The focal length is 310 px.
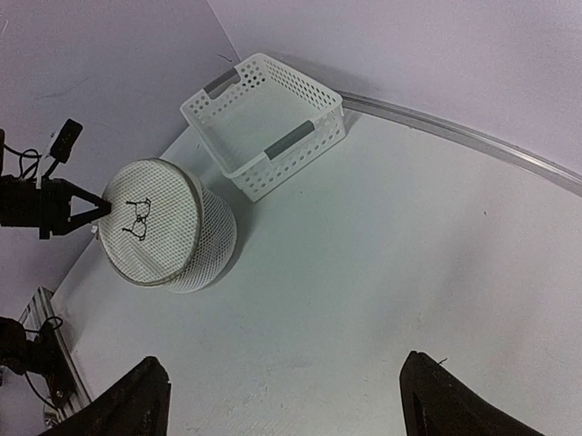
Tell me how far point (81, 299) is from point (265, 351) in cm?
43.4

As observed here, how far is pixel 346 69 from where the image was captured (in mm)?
538

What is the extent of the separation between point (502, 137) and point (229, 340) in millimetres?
513

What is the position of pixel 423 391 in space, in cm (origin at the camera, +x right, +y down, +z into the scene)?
(4.3, 5.3, 7.9)

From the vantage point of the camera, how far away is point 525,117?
13.61 inches

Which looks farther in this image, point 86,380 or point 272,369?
point 86,380

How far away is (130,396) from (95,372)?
51.7cm

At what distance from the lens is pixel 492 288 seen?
304 millimetres

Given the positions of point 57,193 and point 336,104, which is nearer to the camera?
point 57,193

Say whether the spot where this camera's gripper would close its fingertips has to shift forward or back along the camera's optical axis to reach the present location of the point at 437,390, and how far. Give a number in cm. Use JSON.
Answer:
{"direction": "back", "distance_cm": 2.3}

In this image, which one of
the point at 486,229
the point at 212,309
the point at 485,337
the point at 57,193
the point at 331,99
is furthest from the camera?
the point at 331,99

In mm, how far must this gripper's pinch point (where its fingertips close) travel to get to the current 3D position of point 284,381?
285

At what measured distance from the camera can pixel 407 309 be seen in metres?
0.333

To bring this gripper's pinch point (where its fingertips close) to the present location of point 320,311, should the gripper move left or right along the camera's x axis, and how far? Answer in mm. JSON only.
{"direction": "right", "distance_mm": 44}

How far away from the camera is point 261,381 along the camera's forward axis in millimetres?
349

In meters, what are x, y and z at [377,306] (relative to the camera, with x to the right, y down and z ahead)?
(0.110, 0.104, 0.348)

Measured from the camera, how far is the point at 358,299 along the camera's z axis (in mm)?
361

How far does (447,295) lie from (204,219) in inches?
12.18

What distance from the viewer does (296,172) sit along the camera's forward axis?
0.497 meters

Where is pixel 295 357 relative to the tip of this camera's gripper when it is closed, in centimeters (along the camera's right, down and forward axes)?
(1.2, 11.7, 25.8)

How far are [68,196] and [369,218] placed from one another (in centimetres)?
39.1

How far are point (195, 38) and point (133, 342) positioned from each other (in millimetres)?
650

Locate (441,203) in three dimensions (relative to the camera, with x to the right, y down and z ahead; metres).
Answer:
(0.211, -0.021, 0.383)

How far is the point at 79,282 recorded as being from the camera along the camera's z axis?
56.7cm

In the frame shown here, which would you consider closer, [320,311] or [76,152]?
[320,311]

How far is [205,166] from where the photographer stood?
1.939 feet

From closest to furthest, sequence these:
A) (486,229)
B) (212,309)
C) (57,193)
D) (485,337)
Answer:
(485,337)
(57,193)
(486,229)
(212,309)
